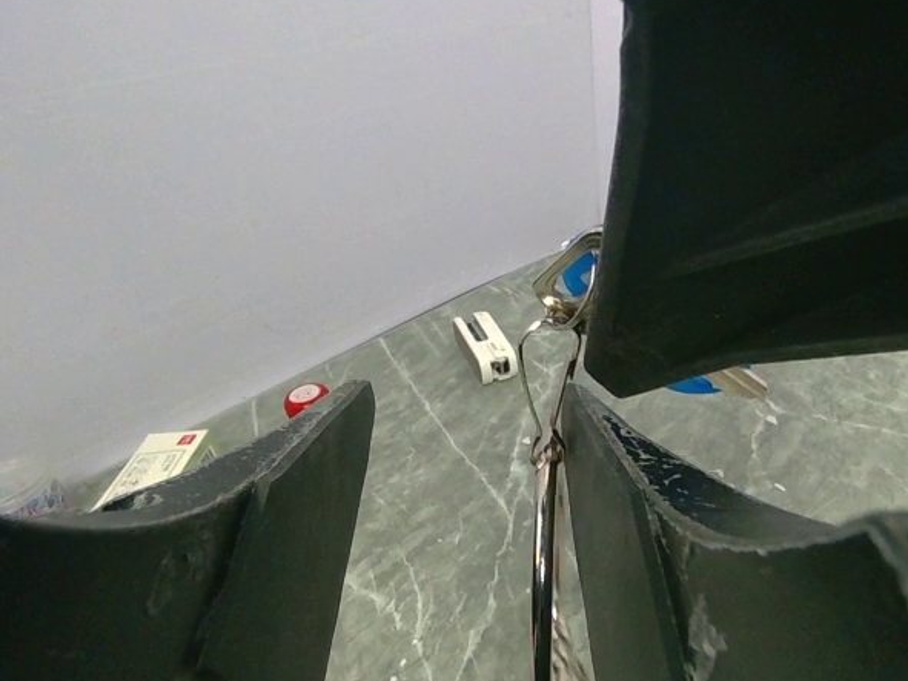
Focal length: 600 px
Is the white box located at [165, 454] to your left, gripper-wise?
Yes
What is the projected distance from the fingertips to the white box located at [165, 454] along the approach direction?
143 mm
